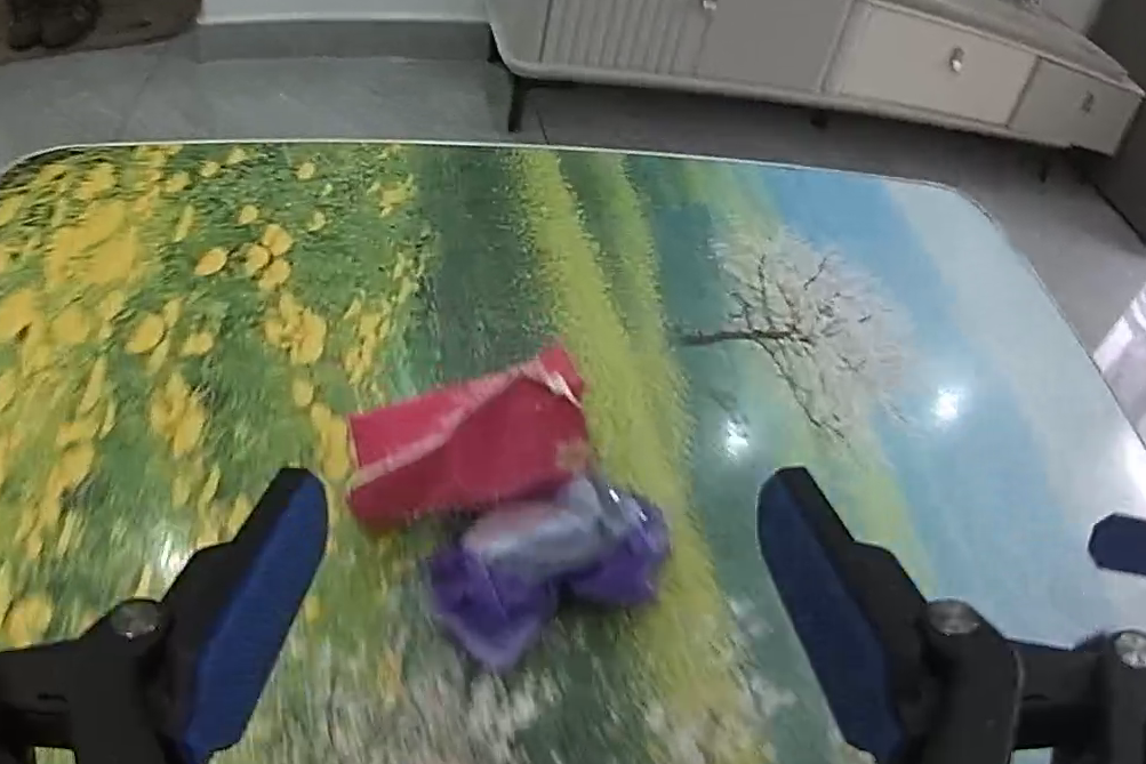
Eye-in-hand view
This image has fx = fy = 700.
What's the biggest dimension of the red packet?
approx. 0.066 metres
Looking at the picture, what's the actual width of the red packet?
approx. 0.033 metres
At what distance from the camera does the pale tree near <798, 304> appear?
approx. 0.294 metres
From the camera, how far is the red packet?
approx. 0.182 metres
